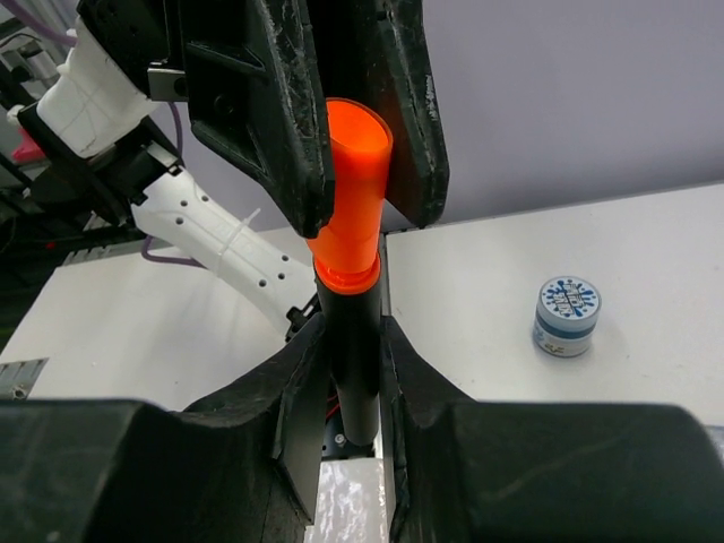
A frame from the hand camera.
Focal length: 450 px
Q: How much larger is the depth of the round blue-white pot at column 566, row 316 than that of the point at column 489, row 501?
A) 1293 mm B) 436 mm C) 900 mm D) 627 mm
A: B
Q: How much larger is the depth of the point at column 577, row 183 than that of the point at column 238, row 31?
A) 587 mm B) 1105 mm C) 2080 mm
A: A
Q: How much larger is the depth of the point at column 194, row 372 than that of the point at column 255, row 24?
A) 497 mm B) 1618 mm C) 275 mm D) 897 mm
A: A
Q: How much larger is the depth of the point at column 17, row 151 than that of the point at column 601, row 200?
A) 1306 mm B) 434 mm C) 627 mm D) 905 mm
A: B
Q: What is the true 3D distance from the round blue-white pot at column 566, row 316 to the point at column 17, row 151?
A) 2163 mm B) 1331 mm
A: B
